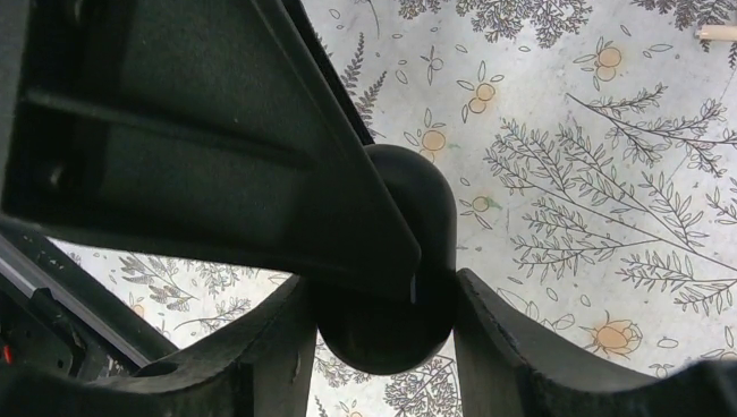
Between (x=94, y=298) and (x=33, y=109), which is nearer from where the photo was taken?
(x=33, y=109)

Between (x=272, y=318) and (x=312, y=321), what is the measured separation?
0.031 m

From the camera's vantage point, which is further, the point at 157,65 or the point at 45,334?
the point at 45,334

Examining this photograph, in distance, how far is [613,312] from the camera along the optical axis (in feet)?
0.743

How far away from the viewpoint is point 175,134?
91 millimetres

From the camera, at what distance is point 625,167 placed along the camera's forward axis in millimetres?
227

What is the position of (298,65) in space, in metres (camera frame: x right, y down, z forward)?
(-0.013, -0.026, 0.092)

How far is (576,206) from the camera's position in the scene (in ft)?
0.772

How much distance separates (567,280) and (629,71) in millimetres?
104

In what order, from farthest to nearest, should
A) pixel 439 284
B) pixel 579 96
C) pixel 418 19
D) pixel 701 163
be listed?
pixel 418 19 → pixel 579 96 → pixel 701 163 → pixel 439 284

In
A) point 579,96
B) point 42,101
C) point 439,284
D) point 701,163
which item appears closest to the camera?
point 42,101

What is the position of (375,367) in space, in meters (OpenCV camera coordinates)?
(0.002, 0.043, 0.130)

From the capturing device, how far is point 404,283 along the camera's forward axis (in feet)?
0.361

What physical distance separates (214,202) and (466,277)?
69mm

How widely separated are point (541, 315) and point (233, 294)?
0.187 metres

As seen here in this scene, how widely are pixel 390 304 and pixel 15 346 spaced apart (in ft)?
1.274

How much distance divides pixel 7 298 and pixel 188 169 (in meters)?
0.386

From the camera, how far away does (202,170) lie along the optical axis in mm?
97

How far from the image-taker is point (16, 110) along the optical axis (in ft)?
0.258

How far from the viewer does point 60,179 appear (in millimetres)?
94

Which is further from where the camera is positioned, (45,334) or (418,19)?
(45,334)

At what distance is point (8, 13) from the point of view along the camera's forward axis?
7.5cm

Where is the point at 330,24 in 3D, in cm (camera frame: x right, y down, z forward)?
(-2.2, -10.9, 29.3)
